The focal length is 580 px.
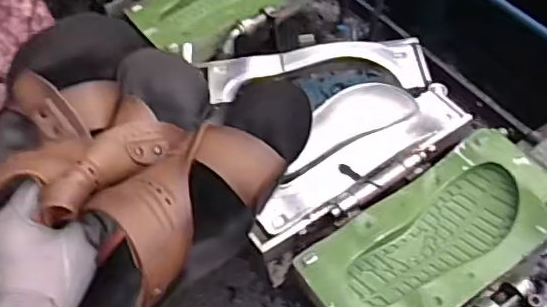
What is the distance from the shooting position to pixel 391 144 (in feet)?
2.712

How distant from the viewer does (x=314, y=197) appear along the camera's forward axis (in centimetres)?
79.6

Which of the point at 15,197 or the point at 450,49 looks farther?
the point at 450,49

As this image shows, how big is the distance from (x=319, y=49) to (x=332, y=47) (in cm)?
2.3

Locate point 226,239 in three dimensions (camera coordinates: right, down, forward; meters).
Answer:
(-0.037, 0.067, 0.447)

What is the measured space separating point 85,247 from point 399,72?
0.642 metres

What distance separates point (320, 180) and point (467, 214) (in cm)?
20.7

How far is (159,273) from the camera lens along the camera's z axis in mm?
404

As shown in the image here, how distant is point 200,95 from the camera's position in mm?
515

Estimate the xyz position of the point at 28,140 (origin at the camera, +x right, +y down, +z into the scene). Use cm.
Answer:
(-21.5, -1.1, 50.6)

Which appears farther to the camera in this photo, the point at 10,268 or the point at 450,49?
the point at 450,49

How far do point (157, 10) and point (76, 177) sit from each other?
690 mm

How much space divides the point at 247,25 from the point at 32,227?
0.648m

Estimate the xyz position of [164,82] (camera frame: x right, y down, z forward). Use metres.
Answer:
(-0.098, -0.063, 0.518)

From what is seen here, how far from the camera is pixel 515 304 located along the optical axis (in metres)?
0.675

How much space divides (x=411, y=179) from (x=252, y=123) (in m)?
0.397

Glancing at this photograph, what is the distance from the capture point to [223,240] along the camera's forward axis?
447 millimetres

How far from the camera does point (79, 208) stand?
42.0 centimetres

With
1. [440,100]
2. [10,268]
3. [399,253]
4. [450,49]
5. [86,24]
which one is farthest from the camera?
[450,49]

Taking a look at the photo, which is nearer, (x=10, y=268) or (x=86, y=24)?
(x=10, y=268)

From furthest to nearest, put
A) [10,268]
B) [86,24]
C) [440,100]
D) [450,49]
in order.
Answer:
[450,49] > [440,100] > [86,24] > [10,268]

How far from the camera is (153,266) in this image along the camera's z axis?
0.397 m

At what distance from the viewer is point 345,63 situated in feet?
3.193
